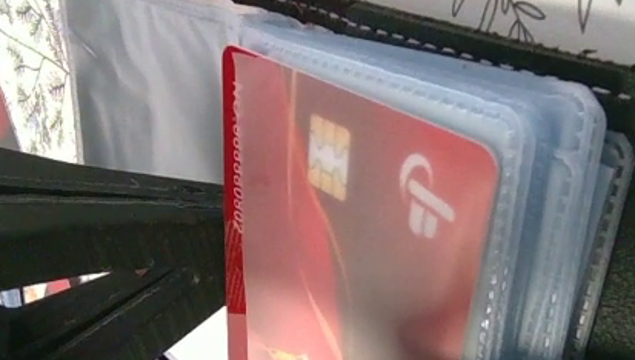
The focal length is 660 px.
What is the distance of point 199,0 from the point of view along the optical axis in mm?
134

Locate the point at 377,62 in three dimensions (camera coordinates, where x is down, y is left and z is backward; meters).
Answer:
(-0.015, -0.008, -0.088)

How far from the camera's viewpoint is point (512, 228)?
0.074 m

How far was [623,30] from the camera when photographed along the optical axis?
0.235 ft

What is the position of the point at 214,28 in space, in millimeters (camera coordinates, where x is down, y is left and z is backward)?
(-28, 19, -126)

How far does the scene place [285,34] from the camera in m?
0.102

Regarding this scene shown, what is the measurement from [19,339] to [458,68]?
0.108 m

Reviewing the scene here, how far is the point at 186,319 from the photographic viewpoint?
131 mm

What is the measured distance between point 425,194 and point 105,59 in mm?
108

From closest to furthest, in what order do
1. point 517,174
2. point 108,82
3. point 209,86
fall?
point 517,174 < point 209,86 < point 108,82

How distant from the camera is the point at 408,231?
8.5cm

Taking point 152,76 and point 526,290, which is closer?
point 526,290

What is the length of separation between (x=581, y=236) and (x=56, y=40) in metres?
0.189

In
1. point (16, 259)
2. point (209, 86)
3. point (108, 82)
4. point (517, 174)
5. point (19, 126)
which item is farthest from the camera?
point (19, 126)

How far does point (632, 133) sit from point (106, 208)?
0.084m

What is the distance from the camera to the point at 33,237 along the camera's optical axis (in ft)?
0.347

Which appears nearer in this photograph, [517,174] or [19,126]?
[517,174]

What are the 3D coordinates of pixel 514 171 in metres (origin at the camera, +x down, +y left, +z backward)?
(-0.001, -0.022, -0.071)

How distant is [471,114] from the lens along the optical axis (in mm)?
75

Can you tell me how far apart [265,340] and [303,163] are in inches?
1.56

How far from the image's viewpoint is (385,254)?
3.52 inches

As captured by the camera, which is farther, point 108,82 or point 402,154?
point 108,82

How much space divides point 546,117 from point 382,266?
3.1 centimetres
